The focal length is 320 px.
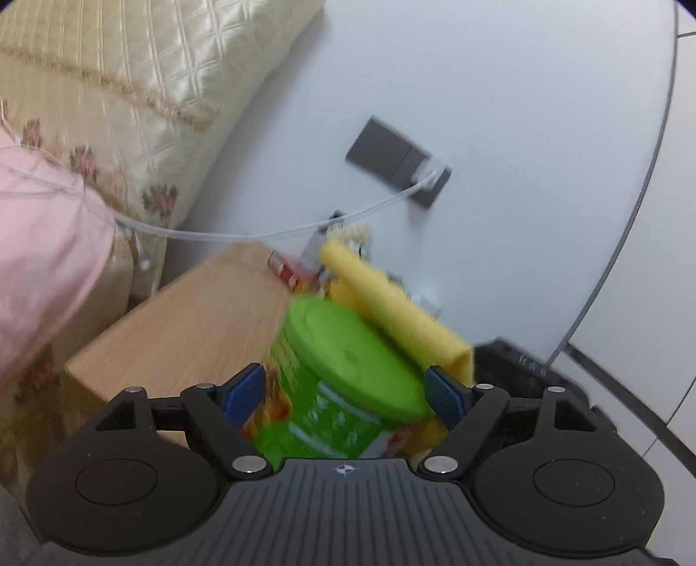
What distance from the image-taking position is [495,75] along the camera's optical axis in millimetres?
461

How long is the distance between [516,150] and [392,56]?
284 mm

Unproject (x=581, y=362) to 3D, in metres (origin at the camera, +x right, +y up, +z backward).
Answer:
(0.515, -0.155, -0.563)

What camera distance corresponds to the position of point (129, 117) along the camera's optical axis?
32.8 centimetres

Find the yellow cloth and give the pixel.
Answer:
[392,305]

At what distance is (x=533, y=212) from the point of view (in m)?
0.545

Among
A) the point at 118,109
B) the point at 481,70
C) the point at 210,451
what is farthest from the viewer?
the point at 481,70

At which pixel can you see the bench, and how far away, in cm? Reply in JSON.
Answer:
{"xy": [196, 314], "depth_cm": 24.2}

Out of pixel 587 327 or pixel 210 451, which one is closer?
pixel 210 451

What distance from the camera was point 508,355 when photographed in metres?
0.174

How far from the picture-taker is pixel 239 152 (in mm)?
490

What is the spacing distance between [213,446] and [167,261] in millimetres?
557

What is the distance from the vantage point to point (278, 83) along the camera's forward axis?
457 millimetres

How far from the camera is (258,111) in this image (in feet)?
1.543

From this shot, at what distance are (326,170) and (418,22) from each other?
0.339 m

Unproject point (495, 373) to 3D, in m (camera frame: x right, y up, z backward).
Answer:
(0.089, -0.049, -0.177)

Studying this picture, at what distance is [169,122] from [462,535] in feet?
1.570

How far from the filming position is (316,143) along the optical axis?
0.496 metres

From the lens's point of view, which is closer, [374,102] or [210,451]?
[210,451]

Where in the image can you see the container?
(331, 383)
